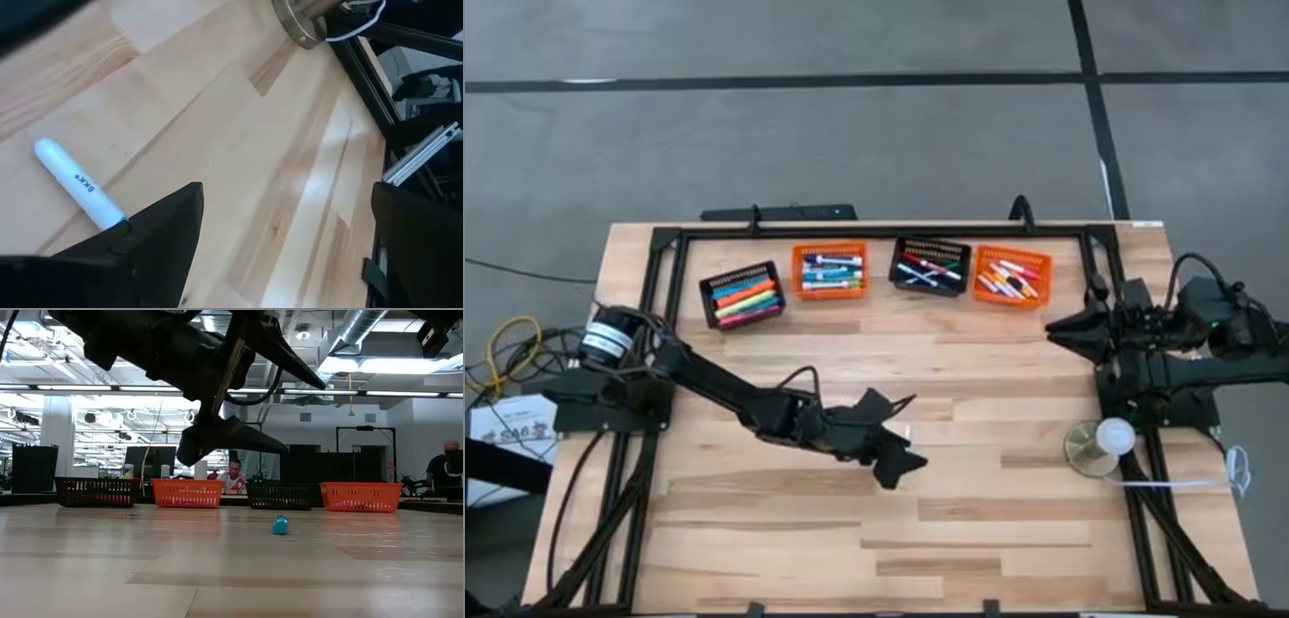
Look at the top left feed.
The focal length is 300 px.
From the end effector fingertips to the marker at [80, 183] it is 102 mm.
